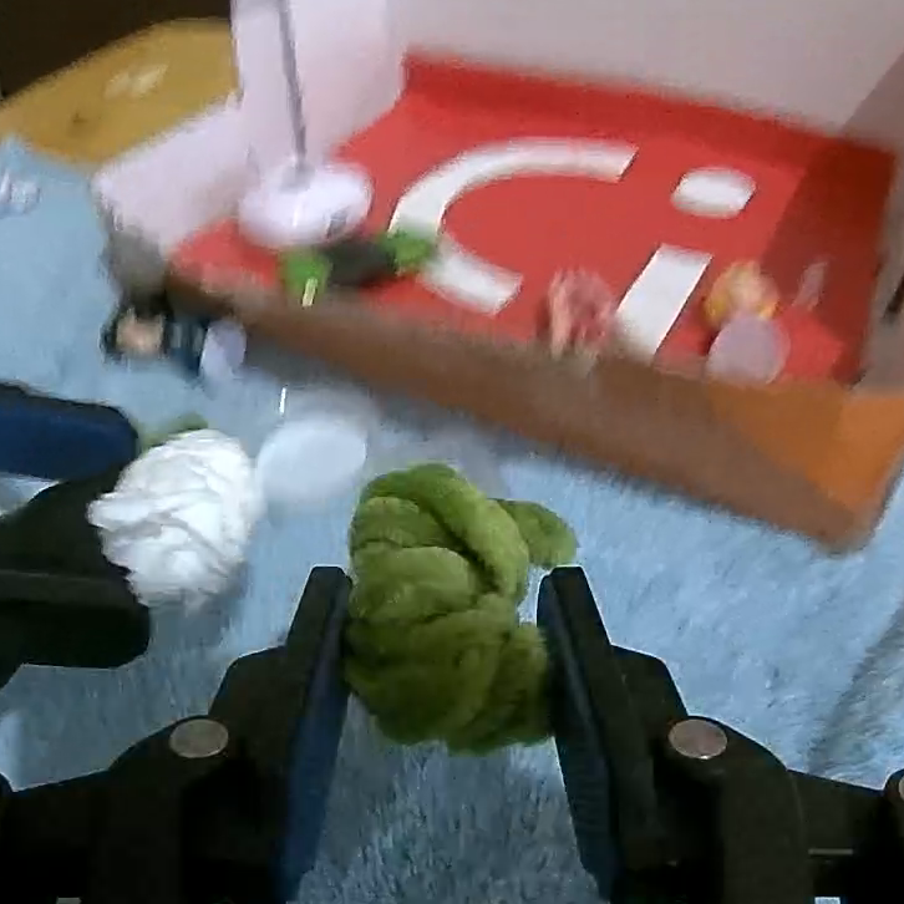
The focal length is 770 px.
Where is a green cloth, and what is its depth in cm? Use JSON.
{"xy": [443, 660], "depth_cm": 9.7}
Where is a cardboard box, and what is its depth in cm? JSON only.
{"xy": [692, 14], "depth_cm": 29.9}
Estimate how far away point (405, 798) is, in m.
0.144
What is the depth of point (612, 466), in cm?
20.5
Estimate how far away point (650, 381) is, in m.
0.160
